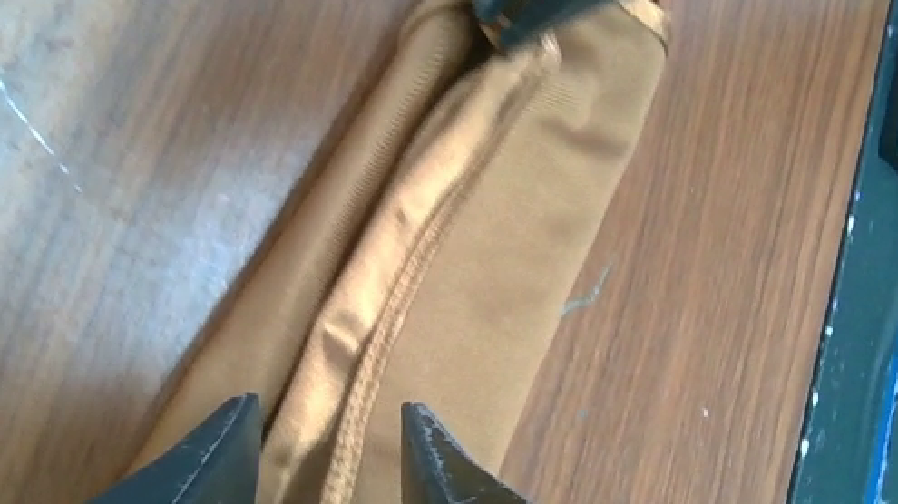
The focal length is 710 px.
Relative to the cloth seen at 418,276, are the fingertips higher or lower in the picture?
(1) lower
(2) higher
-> 1
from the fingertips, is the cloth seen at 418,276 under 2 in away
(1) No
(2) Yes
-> 1
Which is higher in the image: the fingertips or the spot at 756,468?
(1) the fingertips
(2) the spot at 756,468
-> 1
